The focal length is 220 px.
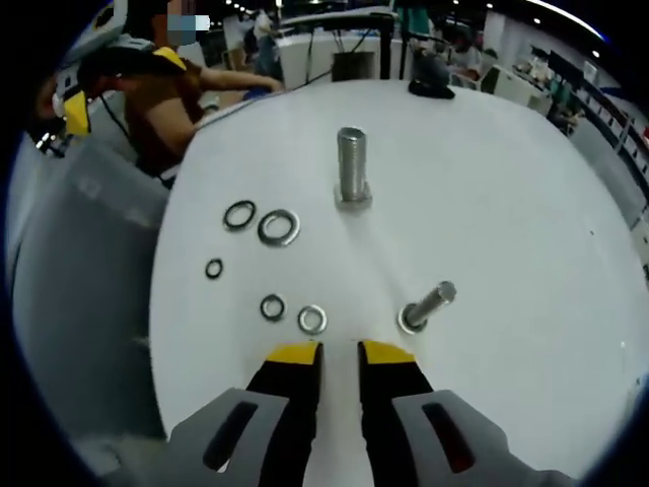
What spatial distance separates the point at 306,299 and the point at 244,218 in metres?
0.095

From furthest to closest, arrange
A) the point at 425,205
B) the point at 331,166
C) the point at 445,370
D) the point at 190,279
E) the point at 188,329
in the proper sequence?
1. the point at 331,166
2. the point at 425,205
3. the point at 190,279
4. the point at 188,329
5. the point at 445,370

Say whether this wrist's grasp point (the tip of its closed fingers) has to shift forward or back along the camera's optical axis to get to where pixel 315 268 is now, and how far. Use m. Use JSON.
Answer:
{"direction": "forward", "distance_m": 0.027}

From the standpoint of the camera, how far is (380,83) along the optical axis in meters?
0.355

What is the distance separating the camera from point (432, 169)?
0.200m

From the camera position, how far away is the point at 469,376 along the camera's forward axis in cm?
10.3

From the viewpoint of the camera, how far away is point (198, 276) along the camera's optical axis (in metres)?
0.155

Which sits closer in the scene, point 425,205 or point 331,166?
point 425,205

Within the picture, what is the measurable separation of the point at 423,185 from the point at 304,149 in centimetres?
13.6

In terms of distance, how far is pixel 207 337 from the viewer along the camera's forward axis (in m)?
0.129

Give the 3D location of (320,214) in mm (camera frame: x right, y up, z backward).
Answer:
(-9, 27, -177)

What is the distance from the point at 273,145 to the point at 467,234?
23.6cm

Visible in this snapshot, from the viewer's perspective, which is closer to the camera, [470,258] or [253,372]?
[253,372]

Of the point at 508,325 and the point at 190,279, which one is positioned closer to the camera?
the point at 508,325

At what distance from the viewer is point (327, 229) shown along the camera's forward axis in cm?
16.9

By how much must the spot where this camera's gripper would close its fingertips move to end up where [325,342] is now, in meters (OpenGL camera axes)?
(-0.008, 0.002, 0.000)

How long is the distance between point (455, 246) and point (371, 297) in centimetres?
8.3

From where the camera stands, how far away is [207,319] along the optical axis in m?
0.136

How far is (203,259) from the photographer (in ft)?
0.535

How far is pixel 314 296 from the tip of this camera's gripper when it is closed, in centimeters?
3.6

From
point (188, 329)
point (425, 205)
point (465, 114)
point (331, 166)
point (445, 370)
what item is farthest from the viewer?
point (465, 114)

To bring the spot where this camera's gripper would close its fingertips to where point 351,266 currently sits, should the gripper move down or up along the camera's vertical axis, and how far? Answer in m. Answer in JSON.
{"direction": "up", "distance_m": 0.048}

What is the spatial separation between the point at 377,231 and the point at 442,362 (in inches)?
4.26

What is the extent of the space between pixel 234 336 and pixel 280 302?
0.137ft

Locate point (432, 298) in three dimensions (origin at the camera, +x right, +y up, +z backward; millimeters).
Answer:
(46, -23, -87)

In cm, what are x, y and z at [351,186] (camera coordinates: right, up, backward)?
(1.5, 4.6, -15.7)

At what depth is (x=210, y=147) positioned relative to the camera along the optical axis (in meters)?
0.260
